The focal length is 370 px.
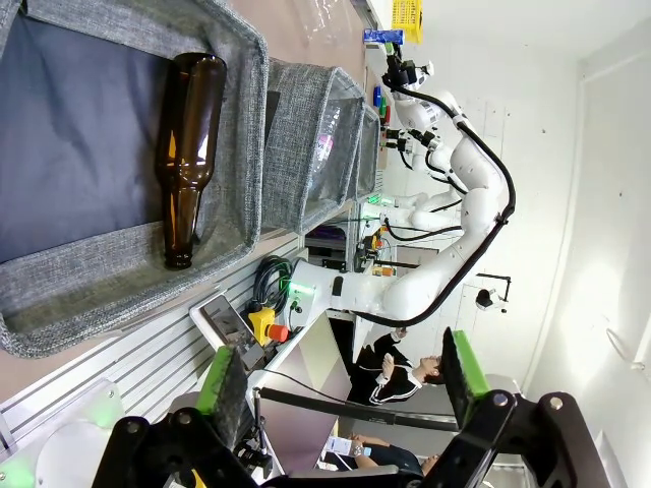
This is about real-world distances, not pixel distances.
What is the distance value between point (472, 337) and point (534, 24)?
3037 mm

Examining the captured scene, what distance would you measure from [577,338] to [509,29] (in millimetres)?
2640

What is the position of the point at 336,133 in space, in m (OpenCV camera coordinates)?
(0.019, -0.220, 0.672)

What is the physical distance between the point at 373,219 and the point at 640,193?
1864mm

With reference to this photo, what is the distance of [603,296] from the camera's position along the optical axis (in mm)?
2203

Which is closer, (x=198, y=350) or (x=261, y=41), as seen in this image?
(x=261, y=41)

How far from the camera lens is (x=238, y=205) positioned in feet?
1.228

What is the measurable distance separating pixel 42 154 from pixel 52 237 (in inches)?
2.32

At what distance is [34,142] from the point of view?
0.179m

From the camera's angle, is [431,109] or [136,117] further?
[431,109]

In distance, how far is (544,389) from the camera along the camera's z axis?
9.918ft

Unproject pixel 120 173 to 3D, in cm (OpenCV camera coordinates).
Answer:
(-16.9, -6.3, 26.6)

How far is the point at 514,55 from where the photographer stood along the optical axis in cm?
271.5

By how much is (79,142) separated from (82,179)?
28 mm

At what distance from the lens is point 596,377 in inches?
81.63

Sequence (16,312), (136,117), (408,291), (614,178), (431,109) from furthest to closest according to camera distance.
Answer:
(614,178)
(431,109)
(408,291)
(136,117)
(16,312)

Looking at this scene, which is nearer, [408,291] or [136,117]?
[136,117]

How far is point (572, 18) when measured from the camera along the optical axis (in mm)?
1800

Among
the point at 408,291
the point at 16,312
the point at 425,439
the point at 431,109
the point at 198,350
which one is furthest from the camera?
the point at 425,439

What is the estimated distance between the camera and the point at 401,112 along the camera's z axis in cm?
112.4

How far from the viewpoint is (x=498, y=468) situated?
2734 mm

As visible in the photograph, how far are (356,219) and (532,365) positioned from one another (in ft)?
9.453

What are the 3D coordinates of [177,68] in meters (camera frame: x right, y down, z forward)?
(-0.134, -0.163, 0.285)
